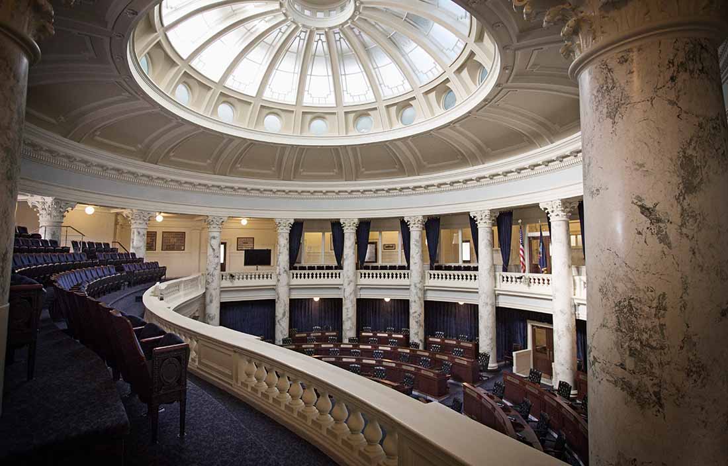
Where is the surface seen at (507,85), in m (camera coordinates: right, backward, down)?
(3.61, -9.54, -3.71)

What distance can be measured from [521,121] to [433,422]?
11311 millimetres

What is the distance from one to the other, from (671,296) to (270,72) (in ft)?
49.3

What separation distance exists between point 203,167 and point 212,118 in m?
2.70

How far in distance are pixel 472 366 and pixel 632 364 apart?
11.4 metres

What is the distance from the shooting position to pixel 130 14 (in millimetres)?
6984

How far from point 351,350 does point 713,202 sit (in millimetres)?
13185

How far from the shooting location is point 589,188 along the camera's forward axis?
88.9 inches

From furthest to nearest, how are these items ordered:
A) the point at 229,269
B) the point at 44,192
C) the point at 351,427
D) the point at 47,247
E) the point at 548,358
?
the point at 229,269 > the point at 548,358 > the point at 44,192 > the point at 47,247 > the point at 351,427

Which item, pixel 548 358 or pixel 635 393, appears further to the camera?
pixel 548 358

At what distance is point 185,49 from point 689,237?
1428 centimetres

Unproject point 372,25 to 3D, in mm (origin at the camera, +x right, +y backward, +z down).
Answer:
(289, -13258, -7259)

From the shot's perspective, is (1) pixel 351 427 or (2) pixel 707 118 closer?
(2) pixel 707 118

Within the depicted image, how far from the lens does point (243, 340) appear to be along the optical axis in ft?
14.0

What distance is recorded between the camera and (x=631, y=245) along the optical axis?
2.00 meters

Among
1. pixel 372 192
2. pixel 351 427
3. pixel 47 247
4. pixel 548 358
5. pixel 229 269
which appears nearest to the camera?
pixel 351 427

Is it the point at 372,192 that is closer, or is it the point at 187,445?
the point at 187,445

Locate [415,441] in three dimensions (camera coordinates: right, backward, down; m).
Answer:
(0.29, -2.09, 1.15)

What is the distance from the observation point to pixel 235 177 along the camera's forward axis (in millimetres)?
16469

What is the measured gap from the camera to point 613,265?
2.05 meters

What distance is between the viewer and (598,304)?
2133mm

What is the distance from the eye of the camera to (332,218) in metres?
17.7

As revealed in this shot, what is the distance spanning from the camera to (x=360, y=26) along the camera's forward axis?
1323 centimetres
